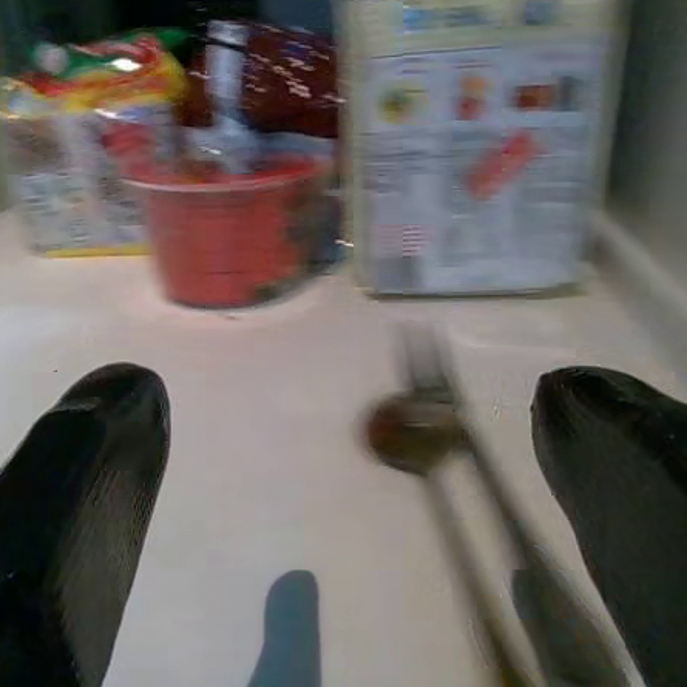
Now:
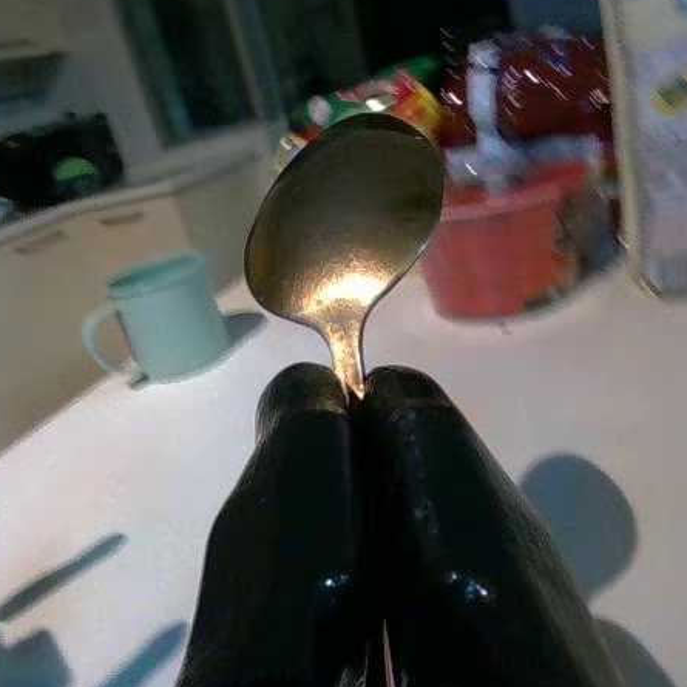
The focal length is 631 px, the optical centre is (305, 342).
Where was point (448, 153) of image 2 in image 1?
[189, 128]
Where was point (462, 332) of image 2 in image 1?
[186, 319]
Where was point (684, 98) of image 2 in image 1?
[403, 109]
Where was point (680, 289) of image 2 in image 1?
[390, 292]
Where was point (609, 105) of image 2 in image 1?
[340, 105]
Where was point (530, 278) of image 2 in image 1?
[257, 268]
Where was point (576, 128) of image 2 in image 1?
[311, 123]
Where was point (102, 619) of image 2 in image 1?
out of view
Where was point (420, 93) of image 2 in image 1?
[163, 60]
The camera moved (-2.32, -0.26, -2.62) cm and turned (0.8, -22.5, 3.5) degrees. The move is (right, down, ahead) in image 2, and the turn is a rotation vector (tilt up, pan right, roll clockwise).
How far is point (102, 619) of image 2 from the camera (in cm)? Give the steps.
In image 1: out of view, so can't triangulate
Estimated depth ≈ 25.9 cm
